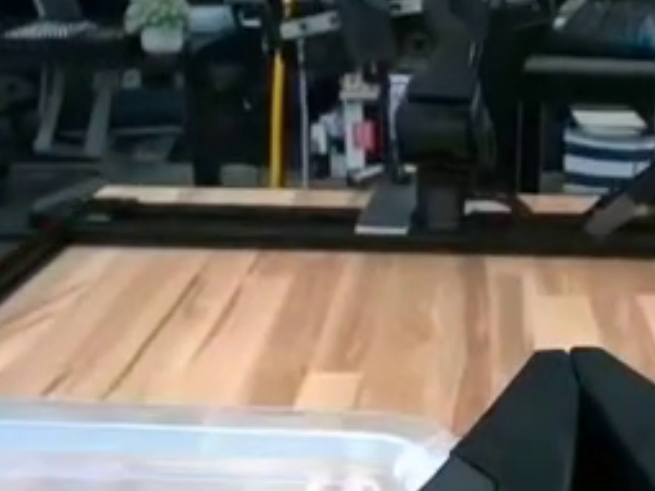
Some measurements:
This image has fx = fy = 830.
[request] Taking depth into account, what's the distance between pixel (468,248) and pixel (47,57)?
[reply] 165.9 cm
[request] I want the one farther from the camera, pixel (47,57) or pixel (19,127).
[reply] Pixel (19,127)
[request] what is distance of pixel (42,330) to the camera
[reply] 71.3 cm
